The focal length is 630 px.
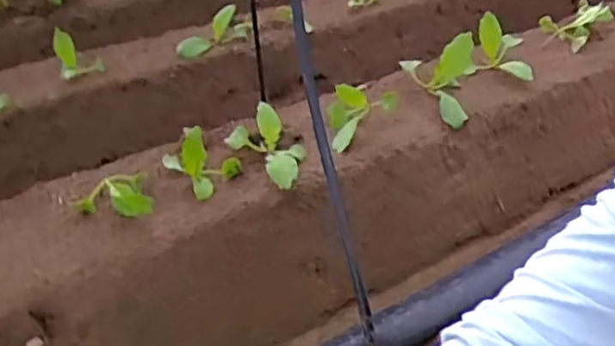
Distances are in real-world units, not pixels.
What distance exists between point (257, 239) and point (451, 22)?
0.886 m

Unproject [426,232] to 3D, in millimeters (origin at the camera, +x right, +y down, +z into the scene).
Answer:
(148, 74, 777)

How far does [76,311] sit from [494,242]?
51.4cm

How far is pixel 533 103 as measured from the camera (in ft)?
2.879

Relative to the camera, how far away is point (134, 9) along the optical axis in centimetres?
144.7

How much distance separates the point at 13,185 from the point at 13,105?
0.120 meters

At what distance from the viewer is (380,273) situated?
74.1 cm

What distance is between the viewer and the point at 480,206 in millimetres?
816

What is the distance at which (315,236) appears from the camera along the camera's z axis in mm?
703

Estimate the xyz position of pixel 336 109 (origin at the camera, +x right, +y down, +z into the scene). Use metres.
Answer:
(0.038, -0.084, 0.824)

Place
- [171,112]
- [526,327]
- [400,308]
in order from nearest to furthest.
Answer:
[526,327], [400,308], [171,112]

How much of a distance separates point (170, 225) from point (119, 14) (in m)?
0.956

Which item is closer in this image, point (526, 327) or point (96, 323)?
point (526, 327)

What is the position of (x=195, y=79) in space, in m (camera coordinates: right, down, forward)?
(-0.191, -0.159, 1.075)

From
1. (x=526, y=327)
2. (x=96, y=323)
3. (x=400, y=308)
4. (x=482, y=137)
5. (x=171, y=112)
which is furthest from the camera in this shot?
(x=171, y=112)

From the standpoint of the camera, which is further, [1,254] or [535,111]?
[535,111]

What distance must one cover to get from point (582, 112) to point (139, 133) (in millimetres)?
696

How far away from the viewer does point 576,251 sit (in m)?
0.351

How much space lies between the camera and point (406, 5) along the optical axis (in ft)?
4.292

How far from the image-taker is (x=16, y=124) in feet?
3.098

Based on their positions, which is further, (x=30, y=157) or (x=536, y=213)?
(x=30, y=157)

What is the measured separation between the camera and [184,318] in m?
0.624

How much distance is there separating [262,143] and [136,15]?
857 millimetres
